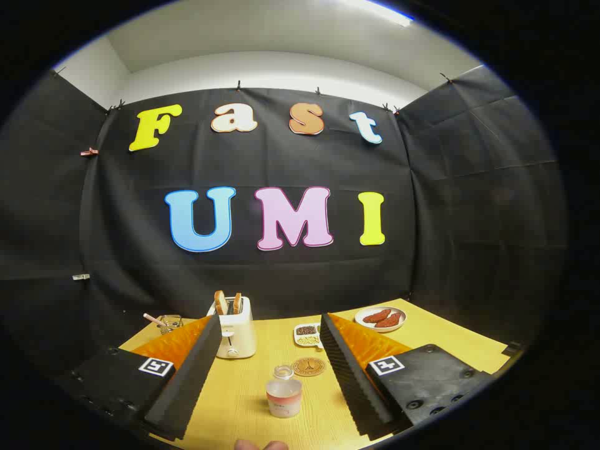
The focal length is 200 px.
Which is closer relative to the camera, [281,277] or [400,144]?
[281,277]

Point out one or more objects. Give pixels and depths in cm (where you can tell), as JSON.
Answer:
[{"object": "yellow table", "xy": [450, 340]}, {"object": "white toaster", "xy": [235, 334], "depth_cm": 43.2}, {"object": "plate", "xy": [380, 319], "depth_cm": 65.0}]

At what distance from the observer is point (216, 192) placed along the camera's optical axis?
2.591 ft

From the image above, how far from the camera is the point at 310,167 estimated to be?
930 mm

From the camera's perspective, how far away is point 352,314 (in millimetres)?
761

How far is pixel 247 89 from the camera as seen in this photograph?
885mm

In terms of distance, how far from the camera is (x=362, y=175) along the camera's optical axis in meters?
1.021

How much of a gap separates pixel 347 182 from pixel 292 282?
0.608 m

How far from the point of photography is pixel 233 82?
2.951 ft

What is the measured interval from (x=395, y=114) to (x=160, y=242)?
1742 millimetres

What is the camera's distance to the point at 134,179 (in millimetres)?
680

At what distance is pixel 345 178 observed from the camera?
98.5 centimetres

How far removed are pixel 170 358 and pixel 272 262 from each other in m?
0.777

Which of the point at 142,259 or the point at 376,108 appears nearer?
the point at 142,259

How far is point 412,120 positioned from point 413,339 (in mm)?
1451

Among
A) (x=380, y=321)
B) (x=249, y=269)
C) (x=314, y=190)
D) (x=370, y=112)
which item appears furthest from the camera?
(x=370, y=112)

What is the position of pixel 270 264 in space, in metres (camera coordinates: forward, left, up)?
(0.831, 0.119, -0.190)

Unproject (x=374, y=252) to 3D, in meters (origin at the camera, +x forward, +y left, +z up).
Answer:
(1.005, -0.387, -0.156)
